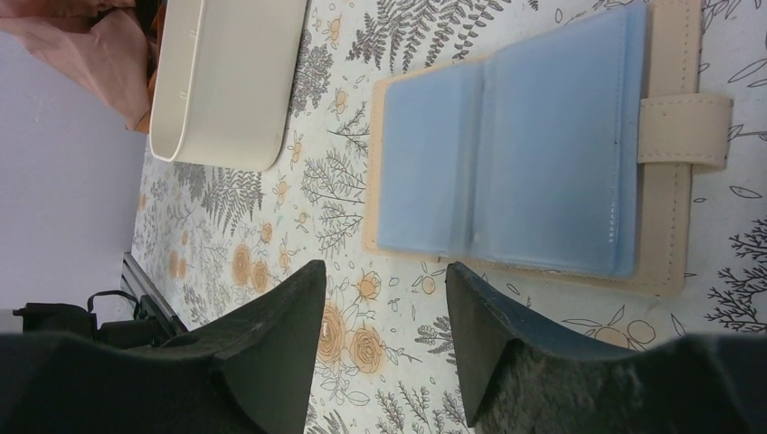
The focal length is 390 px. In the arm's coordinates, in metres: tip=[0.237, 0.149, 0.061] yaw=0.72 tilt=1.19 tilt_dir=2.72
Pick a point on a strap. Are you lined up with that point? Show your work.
Strap: at (683, 119)
Going straight down, the gripper lands at: (473, 270)
Error right in the picture ≈ 0.089 m
Error up in the picture ≈ 0.046 m
Picture right, in the arm's axes = (cos(yaw), sin(yaw)) = (cos(0.72), sin(0.72)) = (0.752, 0.659)
Picture up, in the arm's axes = (-sin(yaw), cos(yaw)) = (-0.659, 0.752)
Move = error right × picture right + error up × picture up = 0.089 × (0.752, 0.659) + 0.046 × (-0.659, 0.752) = (0.037, 0.093) m
New position = tip + move = (0.237, 0.149) + (0.037, 0.093) = (0.274, 0.242) m
Distance to move = √(0.037² + 0.093²) = 0.100 m
Lined up (within 0.02 m)? 0.100 ≥ 0.02, so no
